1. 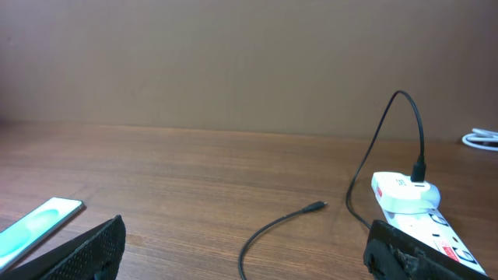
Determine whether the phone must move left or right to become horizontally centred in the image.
Right
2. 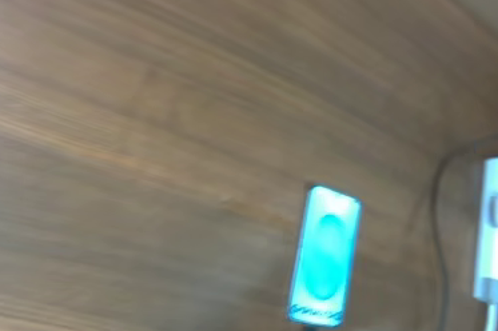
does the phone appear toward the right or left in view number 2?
Right
